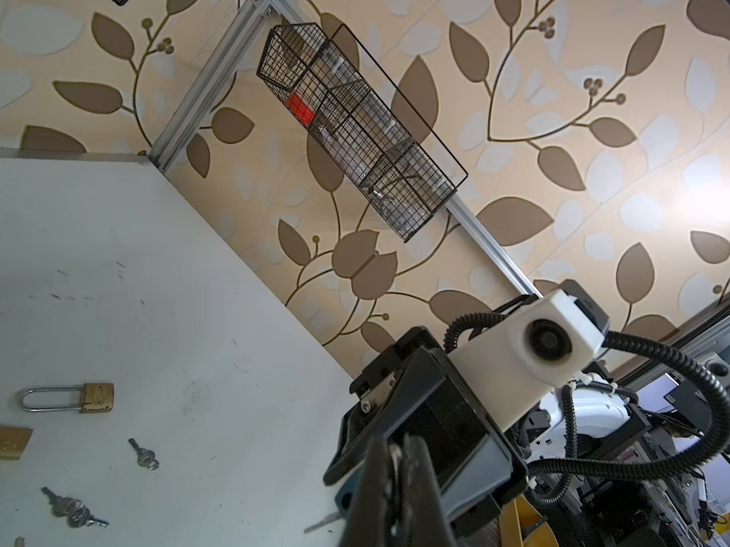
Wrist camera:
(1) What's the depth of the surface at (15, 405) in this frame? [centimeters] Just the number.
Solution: 35.9
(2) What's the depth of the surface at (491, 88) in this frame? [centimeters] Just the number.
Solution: 59.8
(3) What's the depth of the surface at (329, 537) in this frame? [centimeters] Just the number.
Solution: 48.3
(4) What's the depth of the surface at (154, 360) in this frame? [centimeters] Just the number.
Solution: 47.7
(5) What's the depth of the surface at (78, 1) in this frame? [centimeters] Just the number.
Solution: 47.0
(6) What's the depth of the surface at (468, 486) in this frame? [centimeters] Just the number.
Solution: 14.2
